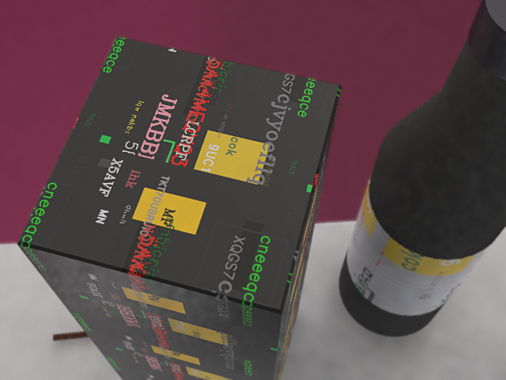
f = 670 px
<question>Between point (157, 97) and the box near (186, 212), what's the distance?</question>
<answer>I get 3.8 cm.</answer>
<question>Is point (344, 307) less than 80 cm out from the lens? Reply YES or NO.</question>
<answer>YES</answer>
<question>Is point (503, 243) at less than 19 cm from the camera? Reply YES or NO.</question>
<answer>NO</answer>
